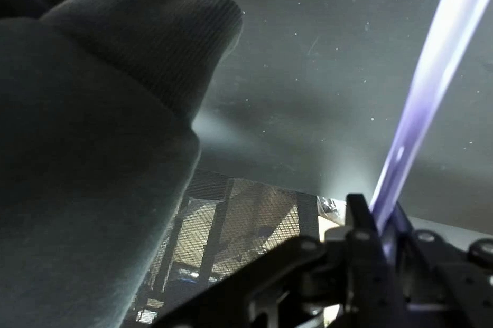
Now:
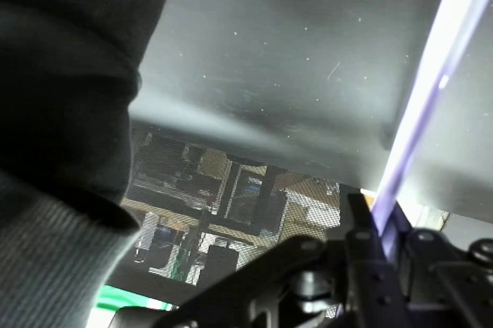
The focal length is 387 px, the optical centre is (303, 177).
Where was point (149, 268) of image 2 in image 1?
hidden
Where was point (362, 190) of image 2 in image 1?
[321, 200]
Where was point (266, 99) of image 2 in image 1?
[253, 86]
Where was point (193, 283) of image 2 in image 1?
[149, 321]
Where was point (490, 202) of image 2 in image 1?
[428, 191]
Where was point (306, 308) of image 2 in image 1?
moved
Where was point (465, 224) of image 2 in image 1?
hidden
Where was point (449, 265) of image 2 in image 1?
on the gripper
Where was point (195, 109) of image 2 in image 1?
hidden
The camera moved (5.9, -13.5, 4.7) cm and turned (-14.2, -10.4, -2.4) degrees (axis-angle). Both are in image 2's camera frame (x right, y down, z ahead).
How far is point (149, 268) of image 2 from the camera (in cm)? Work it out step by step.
Same point in image 1: hidden, so can't triangulate
Depth by eye ~ 75.0 cm
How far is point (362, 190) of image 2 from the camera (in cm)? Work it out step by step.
Same point in image 1: (321, 200)
Lens distortion: small
Corrected for the turn = (321, 200) rotated by (14.2, 10.4, 2.4) degrees = (395, 105)
Shift in y = 105 - 190 = -85 px
Pixels from centre = 105 - 177 = -72 px
Depth = (focal length * move down - pixels from centre * move ahead) / shift = (387 * (-13.5) - (-72) * 4.7) / (-85) = (-5224.5 - (-338.4)) / (-85) = -4886.1 / (-85) = 57.5 cm
